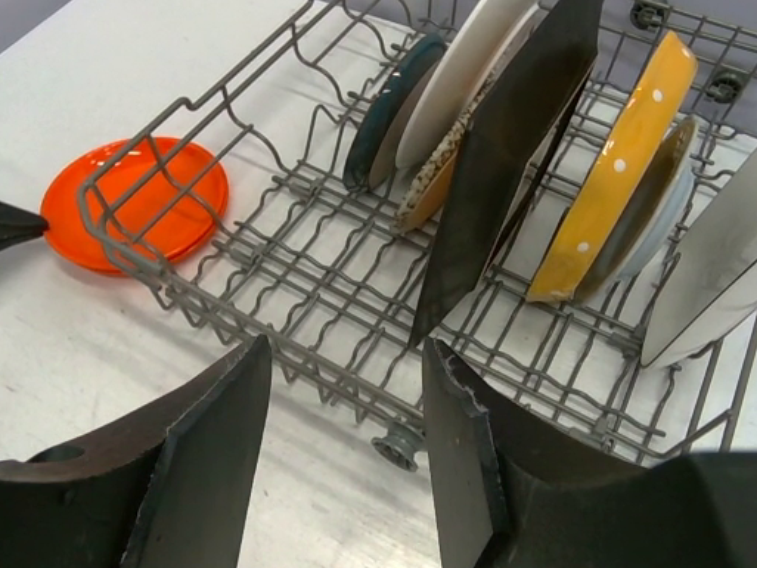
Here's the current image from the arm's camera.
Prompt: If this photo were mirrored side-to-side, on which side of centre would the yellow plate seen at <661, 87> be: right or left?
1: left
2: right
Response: 1

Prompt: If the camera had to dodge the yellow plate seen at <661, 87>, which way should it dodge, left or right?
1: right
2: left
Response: 2

